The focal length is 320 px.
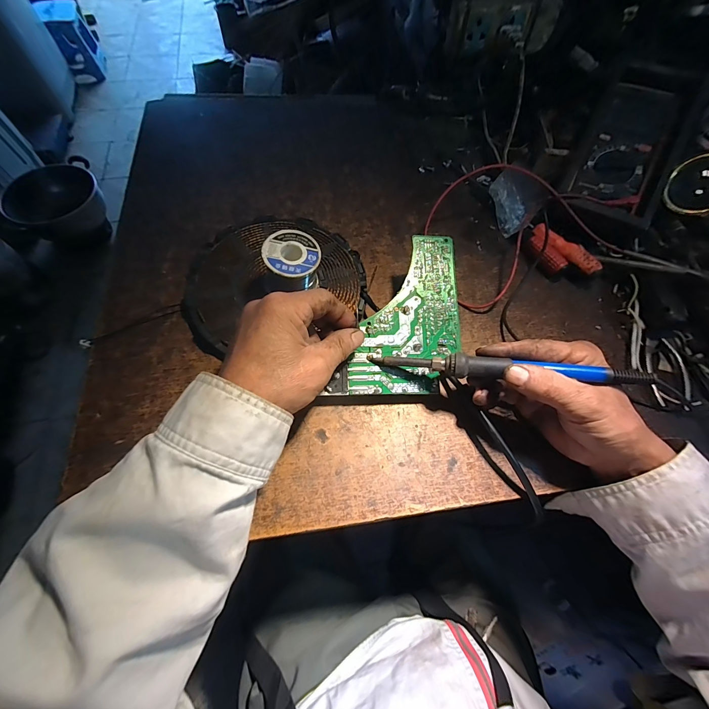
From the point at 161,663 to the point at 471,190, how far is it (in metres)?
0.58

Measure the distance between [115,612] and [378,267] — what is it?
1.167 ft

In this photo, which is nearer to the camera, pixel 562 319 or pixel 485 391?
pixel 485 391

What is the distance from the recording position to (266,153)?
0.45m

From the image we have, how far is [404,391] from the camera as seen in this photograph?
29.7 cm

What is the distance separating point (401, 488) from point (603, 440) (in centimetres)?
16.2

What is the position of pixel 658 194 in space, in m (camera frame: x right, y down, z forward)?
(0.365, -0.192, 0.381)

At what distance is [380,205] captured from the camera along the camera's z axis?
424 millimetres

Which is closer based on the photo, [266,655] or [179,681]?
[179,681]

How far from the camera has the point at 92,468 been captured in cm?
26.1

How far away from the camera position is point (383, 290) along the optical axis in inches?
14.37

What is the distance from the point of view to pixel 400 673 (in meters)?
0.36

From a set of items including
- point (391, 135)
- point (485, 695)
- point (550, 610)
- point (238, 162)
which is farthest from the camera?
point (550, 610)

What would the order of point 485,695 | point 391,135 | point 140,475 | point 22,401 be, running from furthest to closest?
point 22,401 > point 391,135 > point 485,695 > point 140,475

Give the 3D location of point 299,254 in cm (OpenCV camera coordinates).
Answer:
(-5.1, -9.2, 29.0)

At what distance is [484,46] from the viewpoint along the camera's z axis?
1.405 ft

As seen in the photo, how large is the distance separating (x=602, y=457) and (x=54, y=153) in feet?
7.79

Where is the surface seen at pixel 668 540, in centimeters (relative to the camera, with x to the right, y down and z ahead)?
(24.2, 14.4, 24.5)

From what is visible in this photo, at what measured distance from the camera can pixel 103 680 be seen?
0.524ft

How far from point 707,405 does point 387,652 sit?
0.48 meters

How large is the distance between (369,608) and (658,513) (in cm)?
40.6

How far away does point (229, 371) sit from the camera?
0.706ft
